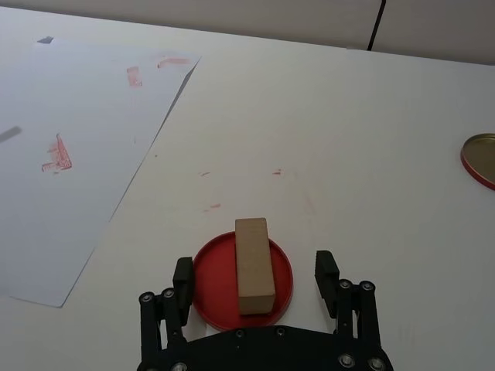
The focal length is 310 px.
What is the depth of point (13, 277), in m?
0.20
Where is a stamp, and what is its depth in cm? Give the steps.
Location: (255, 259)
Endpoints: (252, 218), (257, 313)
Apparent span = √((257 - 252)² + (313 - 218)²) = 95 px
Physical span ≈ 5.2 cm
Distance = focal length × physical span / apparent span = 310 × 5.2 / 95 = 17.0 cm
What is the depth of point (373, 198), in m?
0.24
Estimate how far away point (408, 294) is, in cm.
19.1
